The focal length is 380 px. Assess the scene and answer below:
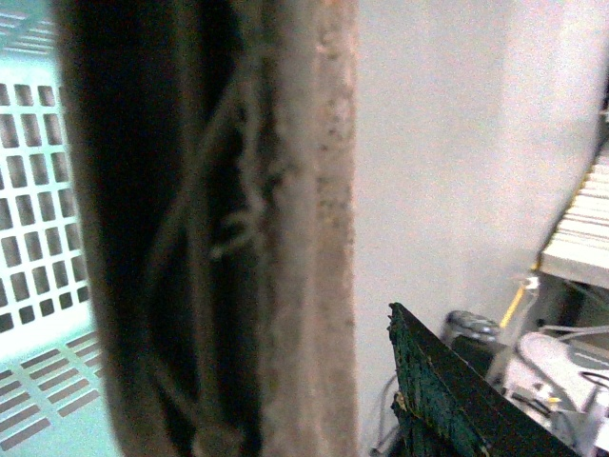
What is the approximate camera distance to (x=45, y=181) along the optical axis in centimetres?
27.8

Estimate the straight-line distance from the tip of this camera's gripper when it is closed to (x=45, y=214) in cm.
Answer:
28.0

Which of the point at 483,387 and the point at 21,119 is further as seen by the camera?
the point at 21,119

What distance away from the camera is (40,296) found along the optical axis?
29.6cm

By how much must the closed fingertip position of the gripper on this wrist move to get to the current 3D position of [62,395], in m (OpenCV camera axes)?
(-0.172, 0.088, 0.152)

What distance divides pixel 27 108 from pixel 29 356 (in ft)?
0.581

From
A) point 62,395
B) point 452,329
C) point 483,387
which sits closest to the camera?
point 483,387

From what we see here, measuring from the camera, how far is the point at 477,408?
0.066 metres

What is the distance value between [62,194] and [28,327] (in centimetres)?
10.4

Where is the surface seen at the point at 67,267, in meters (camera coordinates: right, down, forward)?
(-0.192, 0.027, 0.305)

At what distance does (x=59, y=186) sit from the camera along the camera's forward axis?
285 mm

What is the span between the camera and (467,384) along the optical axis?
72 mm

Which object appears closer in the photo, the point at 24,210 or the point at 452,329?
the point at 24,210

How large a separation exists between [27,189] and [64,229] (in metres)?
0.039

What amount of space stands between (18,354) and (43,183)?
0.413ft

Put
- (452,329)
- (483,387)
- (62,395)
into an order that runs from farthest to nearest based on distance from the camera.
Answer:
(452,329)
(62,395)
(483,387)

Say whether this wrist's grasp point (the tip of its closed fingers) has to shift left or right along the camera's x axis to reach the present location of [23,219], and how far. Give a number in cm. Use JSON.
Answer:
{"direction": "left", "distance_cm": 21.8}

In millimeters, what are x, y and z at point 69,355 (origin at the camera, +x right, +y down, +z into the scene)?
(-174, 90, 280)

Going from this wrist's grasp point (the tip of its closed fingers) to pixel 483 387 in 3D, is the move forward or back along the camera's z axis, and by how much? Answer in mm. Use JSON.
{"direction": "back", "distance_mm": 31}

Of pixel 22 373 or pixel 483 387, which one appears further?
pixel 22 373

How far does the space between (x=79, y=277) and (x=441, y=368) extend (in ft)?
1.051

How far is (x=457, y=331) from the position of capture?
1120 mm

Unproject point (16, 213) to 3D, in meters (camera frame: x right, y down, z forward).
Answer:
(-0.212, -0.015, 0.277)

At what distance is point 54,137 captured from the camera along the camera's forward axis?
0.890ft

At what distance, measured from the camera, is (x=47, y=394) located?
0.829ft

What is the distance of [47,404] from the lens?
0.247 meters
